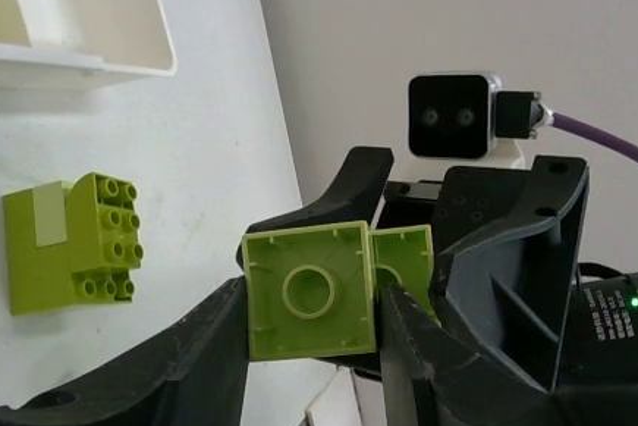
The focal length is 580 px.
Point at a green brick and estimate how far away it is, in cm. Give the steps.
Location: (308, 276)
Edge pixels: (305, 228), (314, 356)
Size in the image = sqrt((314 - 305)^2 + (356 - 228)^2) = 128 px
Actual size ≈ 3.1 cm
Distance from the camera = focal length * actual size / size in the image = 580 * 3.1 / 128 = 14.0 cm
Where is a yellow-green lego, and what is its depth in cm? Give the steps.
Location: (74, 250)
Edge pixels: (8, 249), (136, 235)
Size in the image = sqrt((136 - 8)^2 + (249 - 235)^2) = 129 px
Actual size ≈ 6.3 cm
Distance from the camera = focal length * actual size / size in the image = 580 * 6.3 / 129 = 28.3 cm
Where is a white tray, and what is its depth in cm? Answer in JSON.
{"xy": [68, 15], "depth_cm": 36.7}
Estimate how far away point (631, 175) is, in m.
0.721
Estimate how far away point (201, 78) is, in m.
0.546
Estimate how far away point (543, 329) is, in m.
0.198
